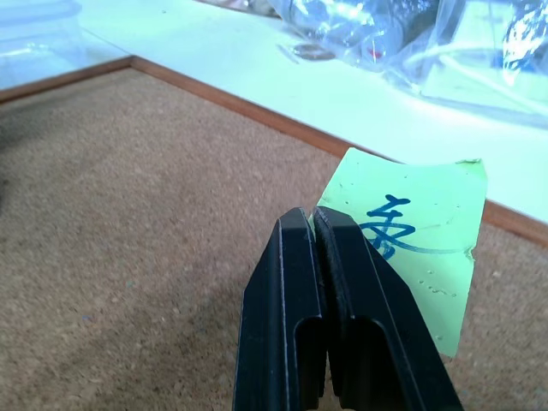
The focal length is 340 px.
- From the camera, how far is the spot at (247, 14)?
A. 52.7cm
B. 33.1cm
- A
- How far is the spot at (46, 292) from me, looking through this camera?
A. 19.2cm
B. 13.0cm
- B
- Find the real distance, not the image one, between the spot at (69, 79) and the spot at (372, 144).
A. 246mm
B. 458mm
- A
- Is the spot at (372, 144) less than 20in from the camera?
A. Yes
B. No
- A
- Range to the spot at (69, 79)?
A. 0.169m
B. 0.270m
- B
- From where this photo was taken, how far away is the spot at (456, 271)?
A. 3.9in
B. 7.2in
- A
